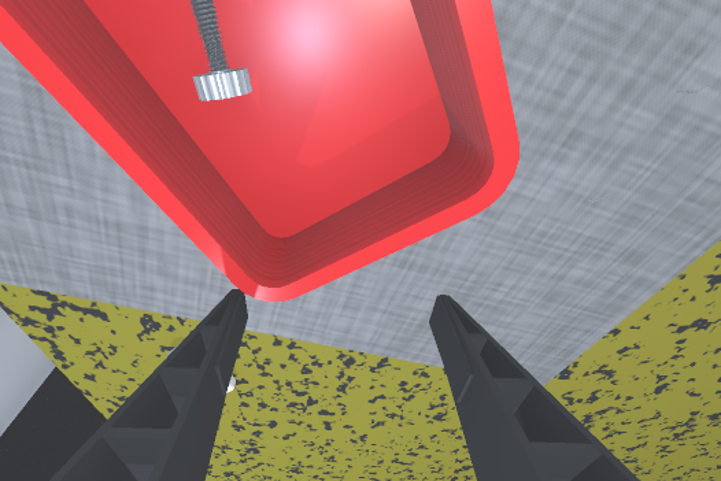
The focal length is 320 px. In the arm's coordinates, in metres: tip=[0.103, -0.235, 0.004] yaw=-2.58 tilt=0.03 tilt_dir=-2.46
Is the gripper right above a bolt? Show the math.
Bolt: at (204, 18)
Spot straight below the gripper: (334, 252)
Error right in the picture ≈ -0.046 m
Error up in the picture ≈ 0.098 m
Picture right, in the arm's axes = (cos(yaw), sin(yaw)) = (cos(-2.58), sin(-2.58)) = (-0.846, -0.533)
Picture up, in the arm's axes = (-sin(yaw), cos(yaw)) = (0.533, -0.846)
Move = error right × picture right + error up × picture up = -0.046 × (-0.846, -0.533) + 0.098 × (0.533, -0.846) = (0.091, -0.058) m
Goal = tip + move = (0.103, -0.235) + (0.091, -0.058) = (0.194, -0.293) m
Length of the move = √(0.091² + (-0.058)²) = 0.108 m
Lined up (within 0.02 m)? 0.108 ≥ 0.02, so no
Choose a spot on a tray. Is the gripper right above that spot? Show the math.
Tray: at (326, 110)
Spot straight below the gripper: (334, 252)
Error right in the picture ≈ -0.007 m
Error up in the picture ≈ 0.070 m
Picture right, in the arm's axes = (cos(yaw), sin(yaw)) = (cos(-2.58), sin(-2.58)) = (-0.846, -0.533)
Picture up, in the arm's axes = (-sin(yaw), cos(yaw)) = (0.533, -0.846)
Move = error right × picture right + error up × picture up = -0.007 × (-0.846, -0.533) + 0.070 × (0.533, -0.846) = (0.043, -0.055) m
Goal = tip + move = (0.103, -0.235) + (0.043, -0.055) = (0.146, -0.290) m
Length of the move = √(0.043² + (-0.055)²) = 0.070 m
Lined up (within 0.02 m)? 0.070 ≥ 0.02, so no
